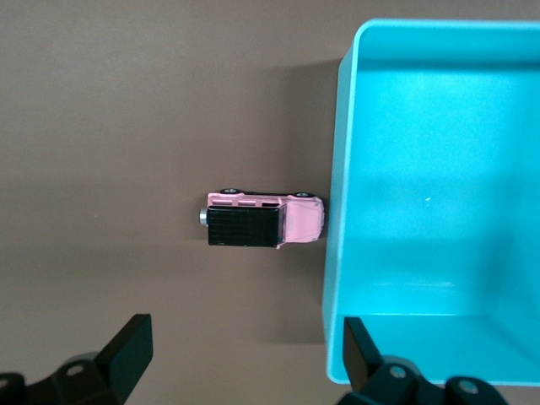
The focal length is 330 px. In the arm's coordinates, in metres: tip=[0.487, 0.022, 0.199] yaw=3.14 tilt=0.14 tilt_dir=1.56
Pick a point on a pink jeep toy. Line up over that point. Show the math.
Pink jeep toy: pixel (239, 218)
Where the gripper would land: (259, 219)
Error right in the image ≈ -0.021 m
Error up in the image ≈ 0.000 m
Image right, in the arm's axes = (cos(yaw), sin(yaw)) = (cos(3.14), sin(3.14)) = (-1.000, 0.002)
Image up, in the arm's axes = (-sin(yaw), cos(yaw)) = (-0.002, -1.000)
Move = error right × image right + error up × image up = -0.021 × (-1.000, 0.002) + 0.000 × (-0.002, -1.000) = (0.021, 0.000) m
New position = tip + move = (0.487, 0.022) + (0.021, 0.000) = (0.508, 0.022) m
Length of the move = √(0.021² + 0.000²) = 0.021 m
Lined up already (within 0.02 m)? 0.021 ≥ 0.02, so no
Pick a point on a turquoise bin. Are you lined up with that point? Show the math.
Turquoise bin: pixel (434, 252)
Where the gripper would land: (259, 219)
Error right in the image ≈ 0.204 m
Error up in the image ≈ -0.058 m
Image right, in the arm's axes = (cos(yaw), sin(yaw)) = (cos(3.14), sin(3.14)) = (-1.000, 0.002)
Image up, in the arm's axes = (-sin(yaw), cos(yaw)) = (-0.002, -1.000)
Move = error right × image right + error up × image up = 0.204 × (-1.000, 0.002) + (-0.058) × (-0.002, -1.000) = (-0.204, 0.058) m
New position = tip + move = (0.487, 0.022) + (-0.204, 0.058) = (0.283, 0.080) m
Length of the move = √((-0.204)² + 0.058²) = 0.212 m
Lined up (within 0.02 m)? 0.212 ≥ 0.02, so no
